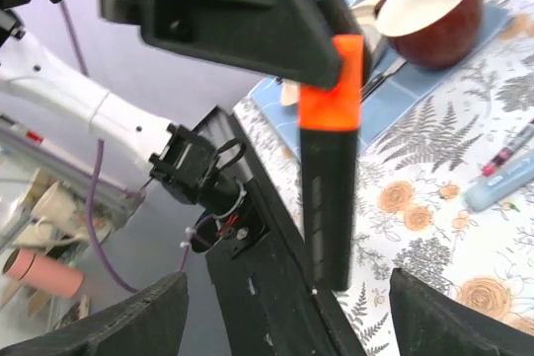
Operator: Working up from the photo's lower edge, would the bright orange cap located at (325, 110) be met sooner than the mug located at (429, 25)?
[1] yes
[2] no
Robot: [1]
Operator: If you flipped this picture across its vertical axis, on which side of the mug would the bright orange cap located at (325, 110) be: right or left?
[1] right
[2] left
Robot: [1]
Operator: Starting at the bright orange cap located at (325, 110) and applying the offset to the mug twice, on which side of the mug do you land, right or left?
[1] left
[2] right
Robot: [2]
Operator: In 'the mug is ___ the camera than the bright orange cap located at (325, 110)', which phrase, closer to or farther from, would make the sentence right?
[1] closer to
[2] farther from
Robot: [2]
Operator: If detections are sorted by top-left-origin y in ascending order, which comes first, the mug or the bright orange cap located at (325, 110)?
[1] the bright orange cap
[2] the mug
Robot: [2]
